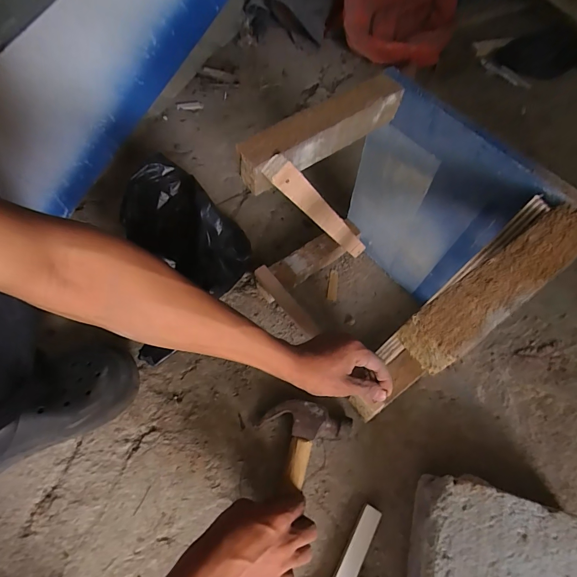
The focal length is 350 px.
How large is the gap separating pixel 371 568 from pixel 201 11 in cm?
108.4

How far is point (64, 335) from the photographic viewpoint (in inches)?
22.23

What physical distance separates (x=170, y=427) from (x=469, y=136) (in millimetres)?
513

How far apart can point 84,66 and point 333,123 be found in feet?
1.861

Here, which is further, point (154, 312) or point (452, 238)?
point (452, 238)

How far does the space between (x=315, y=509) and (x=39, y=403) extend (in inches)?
14.23

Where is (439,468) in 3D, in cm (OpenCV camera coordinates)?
(19.9, 23.7, 46.1)

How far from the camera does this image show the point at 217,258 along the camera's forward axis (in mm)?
552

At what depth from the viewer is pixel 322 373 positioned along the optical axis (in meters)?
0.395

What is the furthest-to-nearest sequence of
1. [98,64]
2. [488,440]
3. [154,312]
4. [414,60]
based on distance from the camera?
[414,60] > [98,64] > [488,440] > [154,312]

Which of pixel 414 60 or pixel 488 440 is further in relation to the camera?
pixel 414 60

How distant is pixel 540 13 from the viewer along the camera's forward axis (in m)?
1.022

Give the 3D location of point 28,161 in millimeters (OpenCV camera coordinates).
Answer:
(-446, -217, 599)

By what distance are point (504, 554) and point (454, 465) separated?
0.356ft

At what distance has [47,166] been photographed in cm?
61.4

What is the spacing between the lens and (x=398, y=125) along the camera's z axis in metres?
0.424

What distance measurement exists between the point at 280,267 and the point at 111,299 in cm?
31.6

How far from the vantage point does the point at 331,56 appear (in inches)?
37.49

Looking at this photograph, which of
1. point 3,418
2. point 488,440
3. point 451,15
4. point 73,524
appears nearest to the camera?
point 3,418

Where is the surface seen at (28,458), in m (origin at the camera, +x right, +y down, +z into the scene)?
(-0.348, 0.228, 0.467)

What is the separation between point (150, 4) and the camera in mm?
709

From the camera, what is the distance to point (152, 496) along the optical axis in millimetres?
450

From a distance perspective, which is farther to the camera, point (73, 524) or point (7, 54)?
point (7, 54)
